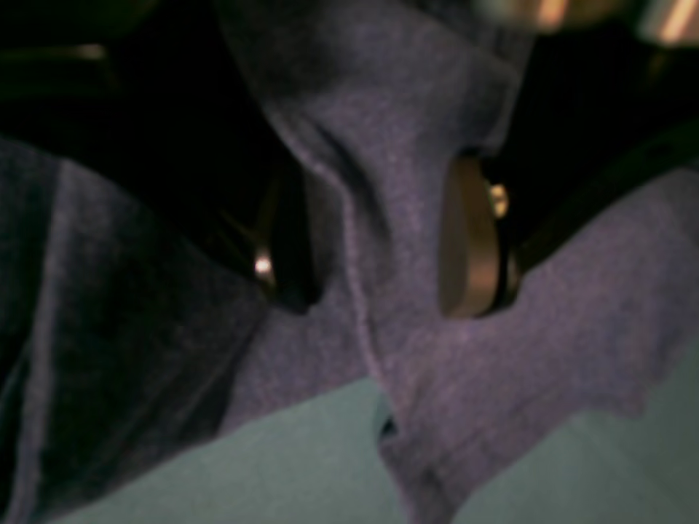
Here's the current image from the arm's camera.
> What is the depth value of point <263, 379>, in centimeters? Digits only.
11.3
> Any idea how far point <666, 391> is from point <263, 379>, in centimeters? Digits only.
23.3
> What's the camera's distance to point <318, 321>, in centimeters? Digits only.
11.5
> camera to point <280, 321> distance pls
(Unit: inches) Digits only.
4.5
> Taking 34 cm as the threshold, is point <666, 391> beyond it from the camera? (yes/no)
no
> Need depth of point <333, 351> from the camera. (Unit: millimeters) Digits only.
117
